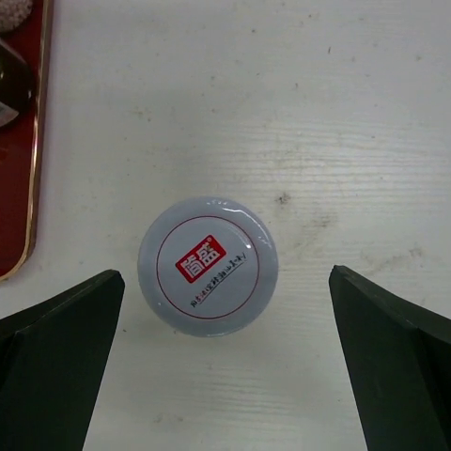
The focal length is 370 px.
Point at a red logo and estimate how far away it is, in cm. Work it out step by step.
Position in the image: (208, 253)
Edge pixels: (182, 274), (219, 243)
Size in the image = sqrt((219 - 182)**2 + (274 - 243)**2) = 48 px
Physical size ~ 2.0 cm
Distance = focal length * physical size / size in the image = 370 * 2.0 / 48 = 15.4 cm
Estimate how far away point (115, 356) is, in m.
0.254
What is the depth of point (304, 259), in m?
0.254
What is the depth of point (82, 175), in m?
0.258
